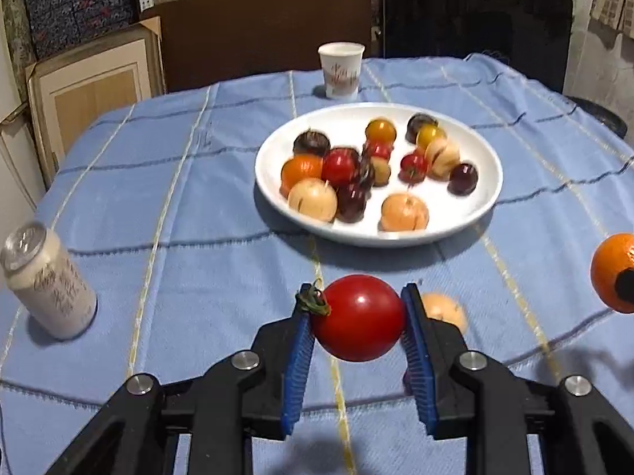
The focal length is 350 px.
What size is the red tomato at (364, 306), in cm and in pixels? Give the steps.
Actual size ≈ 2.9 cm
Opposite edges: (347, 362), (374, 276)
Size in pixels = √((374 - 347)² + (362 - 276)²) = 90 px
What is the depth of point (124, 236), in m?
0.310
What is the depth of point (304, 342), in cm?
9.3
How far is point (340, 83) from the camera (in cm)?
53.8
